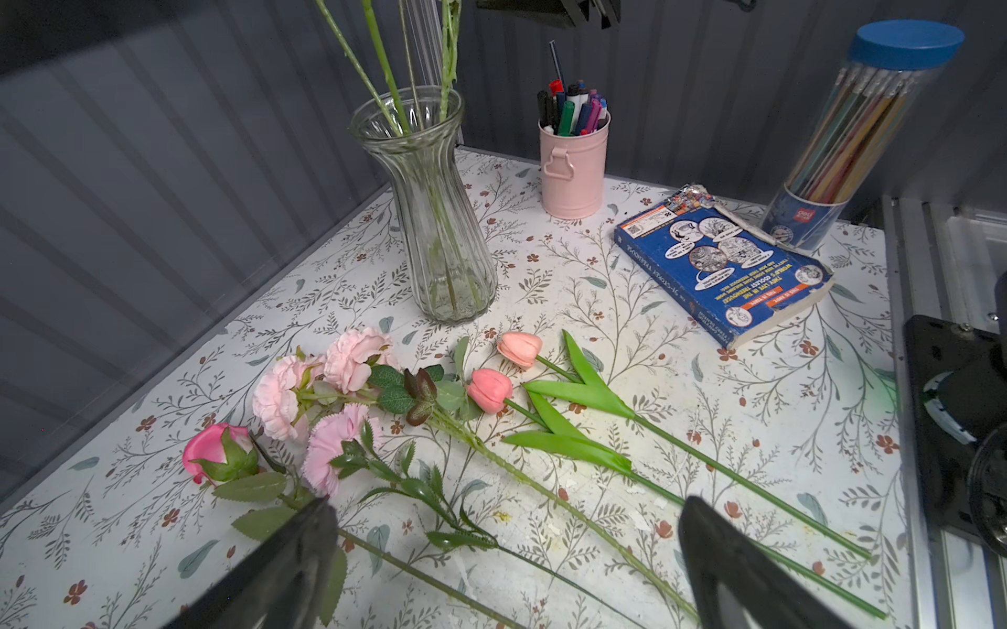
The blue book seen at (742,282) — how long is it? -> 19.7 cm.
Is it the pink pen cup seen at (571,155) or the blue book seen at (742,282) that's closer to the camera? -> The blue book.
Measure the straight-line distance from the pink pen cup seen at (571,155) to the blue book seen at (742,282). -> 24.1 cm.
